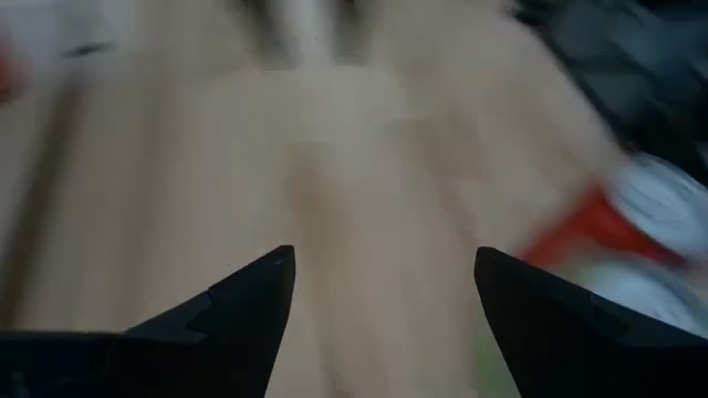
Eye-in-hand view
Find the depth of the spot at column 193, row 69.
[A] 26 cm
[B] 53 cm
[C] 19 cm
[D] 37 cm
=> [D] 37 cm
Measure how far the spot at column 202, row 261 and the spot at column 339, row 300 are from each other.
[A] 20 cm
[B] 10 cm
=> [B] 10 cm
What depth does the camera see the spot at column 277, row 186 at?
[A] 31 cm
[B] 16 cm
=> [A] 31 cm
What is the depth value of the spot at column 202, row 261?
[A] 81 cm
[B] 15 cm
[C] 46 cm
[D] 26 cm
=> [D] 26 cm
